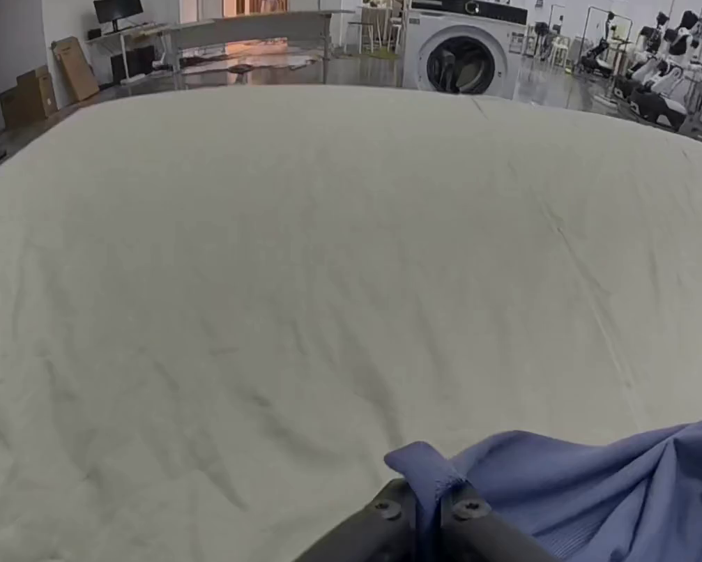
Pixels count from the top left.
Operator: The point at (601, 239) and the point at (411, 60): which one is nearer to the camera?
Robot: the point at (601, 239)
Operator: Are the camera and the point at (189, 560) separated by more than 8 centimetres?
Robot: yep
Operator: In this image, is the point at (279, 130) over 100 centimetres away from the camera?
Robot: nope
